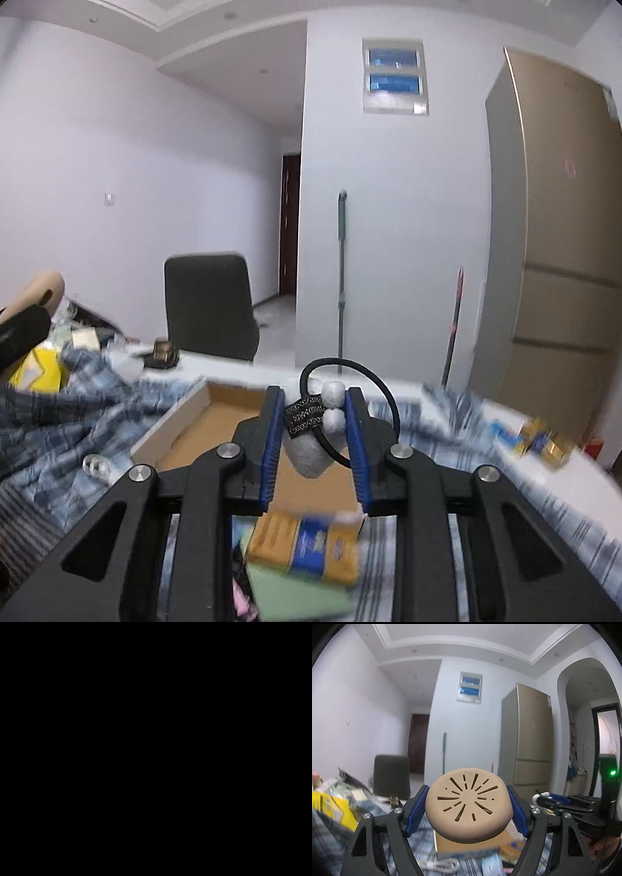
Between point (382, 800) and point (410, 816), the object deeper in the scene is point (382, 800).
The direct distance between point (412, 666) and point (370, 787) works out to 241 cm.
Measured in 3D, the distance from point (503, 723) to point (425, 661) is 163 cm.
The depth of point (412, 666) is 155 cm.
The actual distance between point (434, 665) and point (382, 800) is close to 211 cm.
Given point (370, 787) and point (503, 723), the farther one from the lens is point (370, 787).
